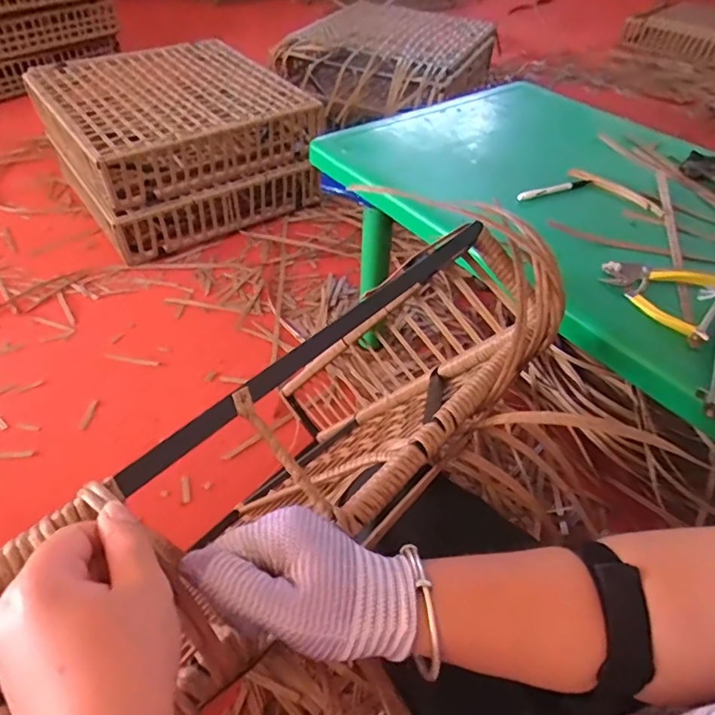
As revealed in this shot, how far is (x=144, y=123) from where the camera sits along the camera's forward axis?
54.09 inches

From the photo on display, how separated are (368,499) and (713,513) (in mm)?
799

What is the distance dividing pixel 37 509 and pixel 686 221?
118.1cm

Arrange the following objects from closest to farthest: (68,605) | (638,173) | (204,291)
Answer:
(68,605), (638,173), (204,291)

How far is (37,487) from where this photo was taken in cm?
100.4

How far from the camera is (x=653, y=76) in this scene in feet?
6.024

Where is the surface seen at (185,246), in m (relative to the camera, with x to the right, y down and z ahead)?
(-0.504, -0.325, 1.517)

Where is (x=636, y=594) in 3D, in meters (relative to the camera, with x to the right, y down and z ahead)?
(0.147, 0.125, 0.273)

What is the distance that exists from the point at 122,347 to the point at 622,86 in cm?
196.0

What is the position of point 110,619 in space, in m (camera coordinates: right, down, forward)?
(-0.100, 0.106, 0.210)

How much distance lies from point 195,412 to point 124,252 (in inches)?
23.32

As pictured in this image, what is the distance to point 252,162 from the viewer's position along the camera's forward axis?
1479mm

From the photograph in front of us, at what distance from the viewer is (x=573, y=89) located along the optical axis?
6.748 feet

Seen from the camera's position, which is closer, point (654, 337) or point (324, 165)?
point (654, 337)

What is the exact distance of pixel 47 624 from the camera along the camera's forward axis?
0.204 m

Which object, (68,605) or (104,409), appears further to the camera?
(104,409)

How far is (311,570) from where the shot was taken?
25.7 cm

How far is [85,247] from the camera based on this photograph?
154.4cm

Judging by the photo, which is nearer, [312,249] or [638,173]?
[638,173]

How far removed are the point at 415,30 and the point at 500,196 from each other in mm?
1555

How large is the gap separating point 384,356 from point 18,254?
3.687 ft

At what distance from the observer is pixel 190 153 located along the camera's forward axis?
4.483 feet

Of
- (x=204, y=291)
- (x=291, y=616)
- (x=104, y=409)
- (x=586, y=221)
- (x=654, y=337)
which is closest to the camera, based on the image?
(x=291, y=616)
